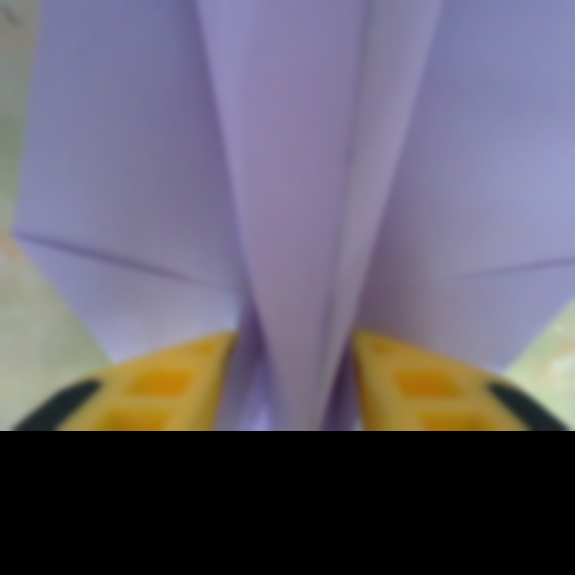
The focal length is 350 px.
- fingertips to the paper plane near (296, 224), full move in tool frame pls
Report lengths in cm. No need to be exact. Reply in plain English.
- 0 centimeters right, 4 centimeters up and 1 centimeter back in the hand's frame.
